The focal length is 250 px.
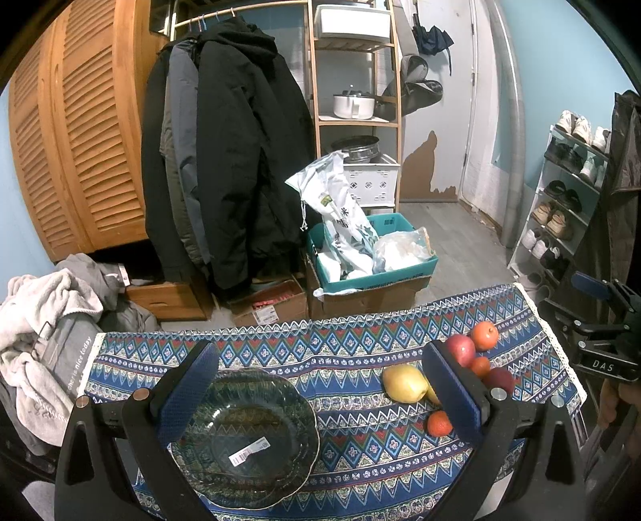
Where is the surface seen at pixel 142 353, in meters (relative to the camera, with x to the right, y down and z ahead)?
(-0.395, 0.186, 0.422)

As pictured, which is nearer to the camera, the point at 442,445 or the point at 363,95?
the point at 442,445

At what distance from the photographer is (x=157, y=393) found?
0.06 meters

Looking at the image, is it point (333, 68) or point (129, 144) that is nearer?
point (129, 144)

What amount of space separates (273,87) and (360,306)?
74.9cm

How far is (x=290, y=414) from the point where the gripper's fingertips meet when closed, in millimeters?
288

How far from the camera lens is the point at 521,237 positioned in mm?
1015

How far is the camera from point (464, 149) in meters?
1.52

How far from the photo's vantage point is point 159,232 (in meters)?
0.58

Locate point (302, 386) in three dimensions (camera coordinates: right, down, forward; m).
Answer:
(-0.029, 0.201, 0.391)

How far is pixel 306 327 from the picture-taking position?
48.3 cm

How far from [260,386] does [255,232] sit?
0.47 m

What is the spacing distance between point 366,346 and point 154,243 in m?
0.64

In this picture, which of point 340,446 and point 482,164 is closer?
point 340,446

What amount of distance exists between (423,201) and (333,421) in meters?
1.86

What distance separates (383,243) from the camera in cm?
69.0

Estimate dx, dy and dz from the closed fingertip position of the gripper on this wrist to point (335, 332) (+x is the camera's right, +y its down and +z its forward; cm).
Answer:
(3.3, 8.6, 33.8)

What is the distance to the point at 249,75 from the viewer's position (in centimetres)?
45.7

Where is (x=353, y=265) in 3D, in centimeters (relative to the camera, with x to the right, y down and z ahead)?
(9.7, -1.5, 69.4)

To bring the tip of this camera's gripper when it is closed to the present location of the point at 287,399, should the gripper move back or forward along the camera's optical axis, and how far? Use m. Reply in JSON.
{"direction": "forward", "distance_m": 0.218}

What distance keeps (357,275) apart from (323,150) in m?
0.57

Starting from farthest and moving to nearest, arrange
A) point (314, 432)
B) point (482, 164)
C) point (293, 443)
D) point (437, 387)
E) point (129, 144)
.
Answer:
point (482, 164)
point (129, 144)
point (293, 443)
point (314, 432)
point (437, 387)

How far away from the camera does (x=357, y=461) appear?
0.916 feet

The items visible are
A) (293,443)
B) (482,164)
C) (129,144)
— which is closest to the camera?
(293,443)

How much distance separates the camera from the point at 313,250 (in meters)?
0.71

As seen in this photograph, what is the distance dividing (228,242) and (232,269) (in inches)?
3.24

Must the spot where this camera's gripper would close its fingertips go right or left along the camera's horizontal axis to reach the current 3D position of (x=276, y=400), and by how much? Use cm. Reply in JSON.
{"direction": "left", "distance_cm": 6.9}
